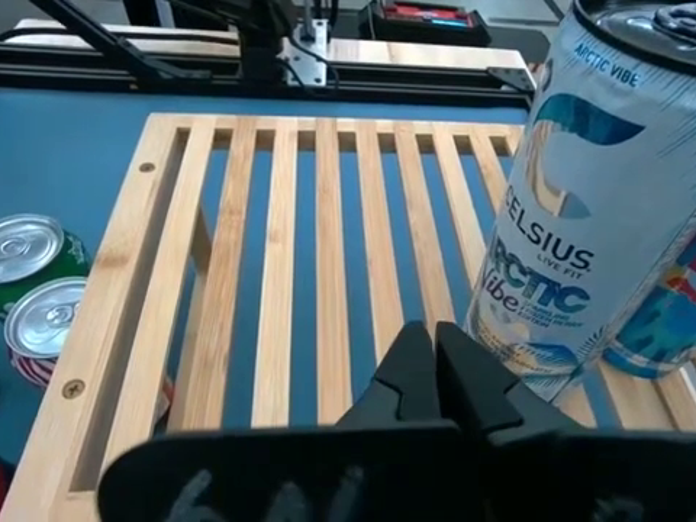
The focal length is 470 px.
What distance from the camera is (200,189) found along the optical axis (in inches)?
11.11

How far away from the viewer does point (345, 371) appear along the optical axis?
21.2 centimetres

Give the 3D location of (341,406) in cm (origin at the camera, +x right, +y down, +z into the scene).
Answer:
(-0.2, 6.3, 20.2)

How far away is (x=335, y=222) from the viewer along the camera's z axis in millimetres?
270

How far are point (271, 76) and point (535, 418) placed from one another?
0.630 m

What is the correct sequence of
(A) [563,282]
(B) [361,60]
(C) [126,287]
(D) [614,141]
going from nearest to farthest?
1. (D) [614,141]
2. (A) [563,282]
3. (C) [126,287]
4. (B) [361,60]

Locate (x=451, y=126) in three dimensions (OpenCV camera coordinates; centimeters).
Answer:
(7.5, -9.7, 33.3)

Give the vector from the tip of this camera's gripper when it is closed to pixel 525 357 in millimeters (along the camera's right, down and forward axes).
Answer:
(45, 17, 60)

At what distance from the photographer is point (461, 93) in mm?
637

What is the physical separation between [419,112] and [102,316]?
502 mm

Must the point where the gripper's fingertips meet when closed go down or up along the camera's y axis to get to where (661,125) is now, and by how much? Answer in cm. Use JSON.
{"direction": "up", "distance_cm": 4.8}

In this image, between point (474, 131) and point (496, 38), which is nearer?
point (474, 131)

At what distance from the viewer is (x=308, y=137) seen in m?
0.325

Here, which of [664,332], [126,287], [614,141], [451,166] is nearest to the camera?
[614,141]

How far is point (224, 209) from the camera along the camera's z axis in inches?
10.66

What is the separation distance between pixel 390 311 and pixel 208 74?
507 mm

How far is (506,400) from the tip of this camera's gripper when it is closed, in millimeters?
42

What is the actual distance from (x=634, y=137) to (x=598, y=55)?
2.0 cm

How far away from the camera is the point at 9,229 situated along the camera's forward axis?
0.315 metres

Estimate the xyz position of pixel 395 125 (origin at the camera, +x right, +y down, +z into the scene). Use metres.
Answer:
(0.034, -0.096, 0.330)

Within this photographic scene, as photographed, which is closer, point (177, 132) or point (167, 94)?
point (177, 132)

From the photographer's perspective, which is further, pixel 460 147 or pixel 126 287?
pixel 460 147

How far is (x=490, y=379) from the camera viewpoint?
0.072 metres

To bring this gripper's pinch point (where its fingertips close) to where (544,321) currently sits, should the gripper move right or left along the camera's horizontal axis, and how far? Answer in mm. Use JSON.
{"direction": "right", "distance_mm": 45}

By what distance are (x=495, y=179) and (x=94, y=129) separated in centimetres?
48.3

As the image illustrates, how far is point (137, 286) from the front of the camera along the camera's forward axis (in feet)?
0.788

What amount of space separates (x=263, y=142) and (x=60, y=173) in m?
0.311
